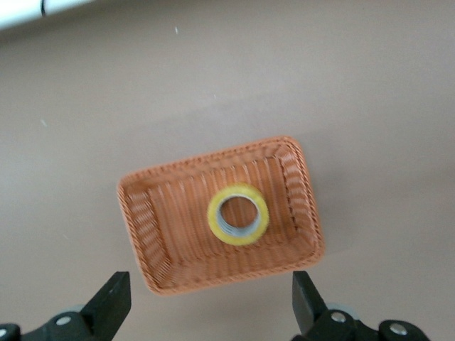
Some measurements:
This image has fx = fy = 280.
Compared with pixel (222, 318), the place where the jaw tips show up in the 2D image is higher.
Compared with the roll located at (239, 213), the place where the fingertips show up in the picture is lower.
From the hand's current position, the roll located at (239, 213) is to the right.
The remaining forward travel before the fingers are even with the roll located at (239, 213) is 38.9 cm.
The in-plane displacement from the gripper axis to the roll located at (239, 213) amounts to 2.9 cm right and 5.3 cm down.
